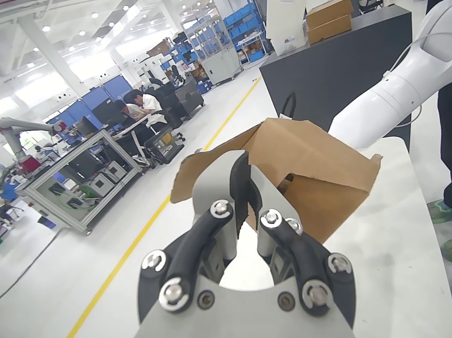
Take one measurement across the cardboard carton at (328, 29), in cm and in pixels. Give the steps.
Physical size ~ 20.5 cm
Endpoints: (308, 37), (350, 21)
Apparent size = sqrt((350 - 308)**2 + (37 - 21)**2) = 45 px
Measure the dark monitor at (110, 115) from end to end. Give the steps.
Physical size ~ 36.8 cm
Endpoints: (100, 103), (117, 124)
Apparent size = sqrt((117 - 100)**2 + (124 - 103)**2) = 27 px
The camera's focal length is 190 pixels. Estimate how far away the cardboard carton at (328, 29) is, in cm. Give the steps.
Distance = focal length * physical size / apparent size = 190 * 20.5 / 45 = 86.6 cm
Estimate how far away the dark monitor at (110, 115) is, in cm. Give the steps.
Distance = focal length * physical size / apparent size = 190 * 36.8 / 27 = 259.0 cm
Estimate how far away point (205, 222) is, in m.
0.082
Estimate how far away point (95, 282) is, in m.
1.663
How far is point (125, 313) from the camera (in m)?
1.298
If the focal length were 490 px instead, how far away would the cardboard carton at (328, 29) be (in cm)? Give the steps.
Distance = focal length * physical size / apparent size = 490 * 20.5 / 45 = 223.2 cm
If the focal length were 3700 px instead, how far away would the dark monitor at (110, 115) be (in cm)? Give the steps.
Distance = focal length * physical size / apparent size = 3700 * 36.8 / 27 = 5043.0 cm
